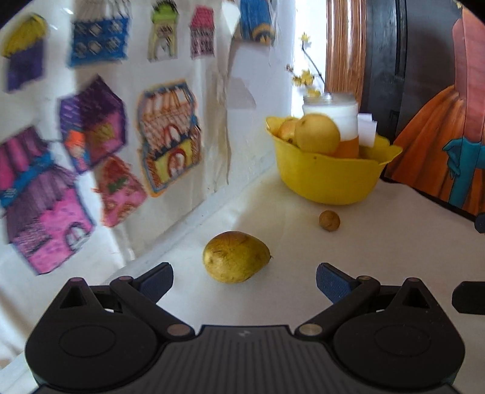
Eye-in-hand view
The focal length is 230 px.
[request] Sweeping your eyes left to right across the picture, which one do you see second, the small brown round fruit at x=329, y=221 or the yellow-green pear?
[reply] the small brown round fruit
[request] Tap the small brown round fruit at x=329, y=221 on its side farthest from the yellow-green pear. Does it scoot left or right as the camera sees it?
[reply] left
[request] If a gripper is opened to exactly fit the small brown round fruit at x=329, y=221 and then used on the yellow-green pear, would the opening be too narrow or too wide?
[reply] too narrow
[request] For a narrow frame that holds only half the photo, right or left, which half should go in so the part of the yellow bowl at x=327, y=181 is excluded?
[reply] left
